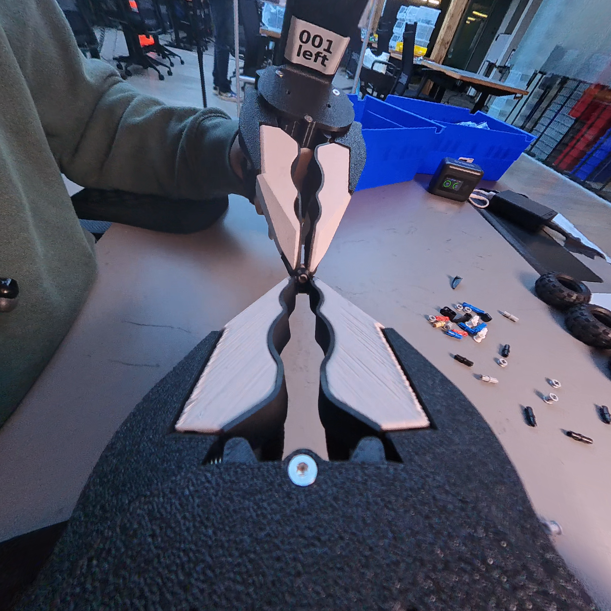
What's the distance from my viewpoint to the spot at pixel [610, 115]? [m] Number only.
3.316
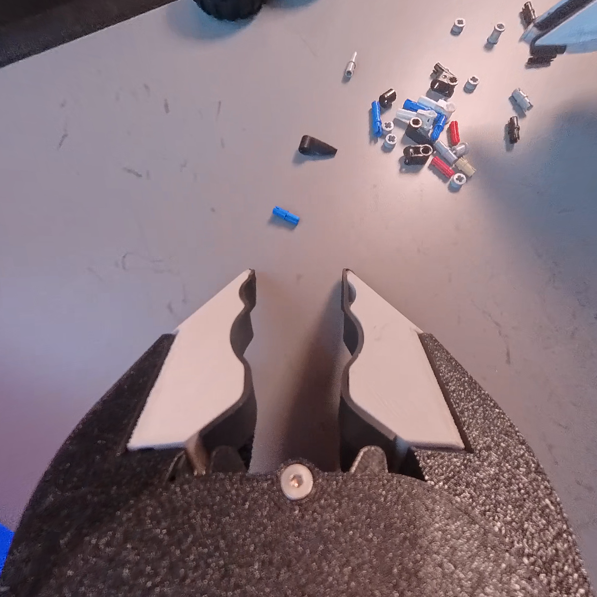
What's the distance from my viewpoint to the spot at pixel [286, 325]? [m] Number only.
0.151
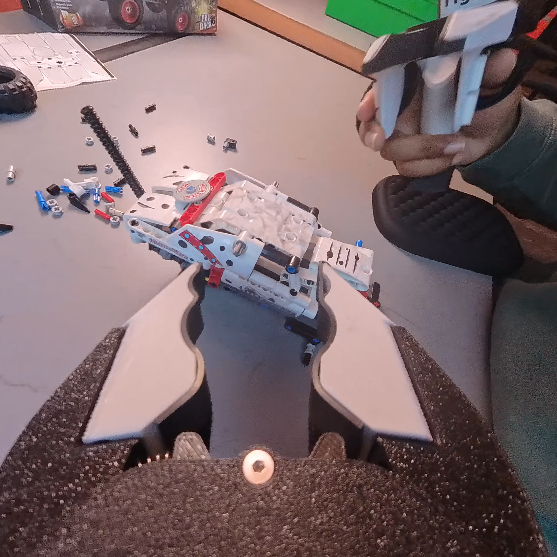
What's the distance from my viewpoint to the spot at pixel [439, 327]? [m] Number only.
0.266
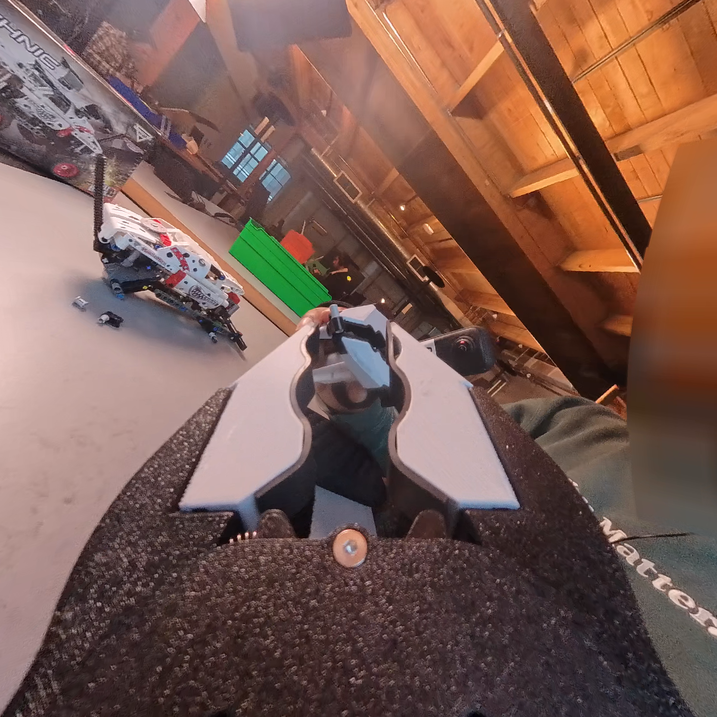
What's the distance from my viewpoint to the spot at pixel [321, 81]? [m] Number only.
4.415
